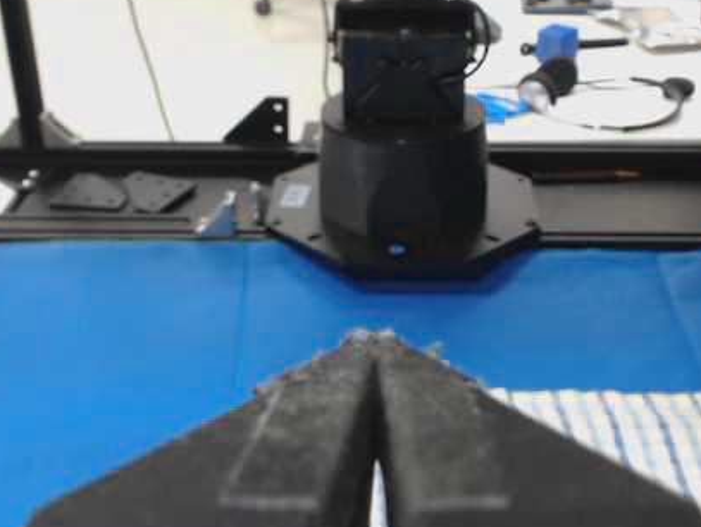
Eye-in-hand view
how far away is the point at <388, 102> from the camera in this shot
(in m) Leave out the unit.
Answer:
0.758
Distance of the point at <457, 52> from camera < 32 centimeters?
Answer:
no
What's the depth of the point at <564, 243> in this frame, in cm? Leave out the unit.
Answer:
84.2
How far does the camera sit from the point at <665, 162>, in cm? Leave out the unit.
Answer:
94.3
